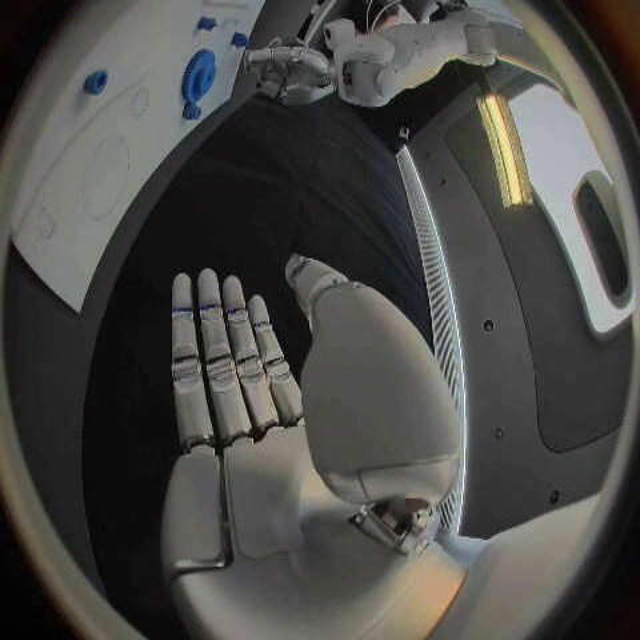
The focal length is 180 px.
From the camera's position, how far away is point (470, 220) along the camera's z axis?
1.110 m

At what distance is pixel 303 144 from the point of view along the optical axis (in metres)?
0.839

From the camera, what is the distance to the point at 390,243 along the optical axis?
1.079 meters

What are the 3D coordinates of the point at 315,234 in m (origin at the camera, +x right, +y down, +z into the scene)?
(0.001, -0.286, 0.723)

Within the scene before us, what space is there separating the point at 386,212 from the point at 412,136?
1891mm

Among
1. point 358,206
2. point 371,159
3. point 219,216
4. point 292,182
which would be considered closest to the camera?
point 219,216

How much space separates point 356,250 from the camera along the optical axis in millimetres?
854

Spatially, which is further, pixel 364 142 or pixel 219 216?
pixel 364 142

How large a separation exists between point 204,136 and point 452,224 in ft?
5.942

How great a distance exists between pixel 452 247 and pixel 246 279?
1603 millimetres

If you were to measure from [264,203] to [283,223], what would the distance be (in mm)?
97

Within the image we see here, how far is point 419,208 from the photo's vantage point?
4.974ft

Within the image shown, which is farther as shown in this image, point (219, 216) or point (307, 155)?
point (307, 155)

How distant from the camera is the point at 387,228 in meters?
1.110

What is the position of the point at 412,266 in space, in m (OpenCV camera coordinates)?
(0.726, -0.319, 1.206)

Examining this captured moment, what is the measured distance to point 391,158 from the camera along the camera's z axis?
1748 millimetres

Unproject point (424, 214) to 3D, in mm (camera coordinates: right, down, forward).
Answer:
(1084, -836, 1477)

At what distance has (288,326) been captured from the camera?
0.569 metres

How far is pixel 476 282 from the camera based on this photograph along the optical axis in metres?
1.015

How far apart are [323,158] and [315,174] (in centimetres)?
18.6

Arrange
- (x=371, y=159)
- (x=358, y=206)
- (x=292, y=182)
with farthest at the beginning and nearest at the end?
(x=371, y=159) → (x=358, y=206) → (x=292, y=182)

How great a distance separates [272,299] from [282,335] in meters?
0.096

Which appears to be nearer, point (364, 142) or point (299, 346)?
point (299, 346)
